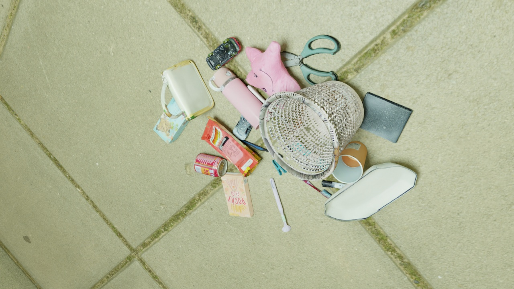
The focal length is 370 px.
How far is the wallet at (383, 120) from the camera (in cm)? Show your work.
Endpoints: (362, 102), (407, 121)
True size ≈ 12.3 cm
Size in the image = √((407 − 362)² + (121 − 102)²) = 49 px
Depth = focal length × true size / size in the image = 370 × 12.3 / 49 = 92.9 cm
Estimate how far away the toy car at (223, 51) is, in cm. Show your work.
Endpoints: (208, 65), (238, 41)
True size ≈ 10.8 cm
Size in the image = √((238 − 208)² + (65 − 41)²) = 38 px
Depth = focal length × true size / size in the image = 370 × 10.8 / 38 = 105.2 cm
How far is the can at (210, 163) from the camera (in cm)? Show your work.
Endpoints: (194, 161), (227, 169)
True size ≈ 11.0 cm
Size in the image = √((227 − 194)² + (169 − 161)²) = 34 px
Depth = focal length × true size / size in the image = 370 × 11.0 / 34 = 119.7 cm
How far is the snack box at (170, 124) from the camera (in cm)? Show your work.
Endpoints: (173, 98), (167, 143)
True size ≈ 15.0 cm
Size in the image = √((173 − 167)² + (143 − 98)²) = 45 px
Depth = focal length × true size / size in the image = 370 × 15.0 / 45 = 123.3 cm
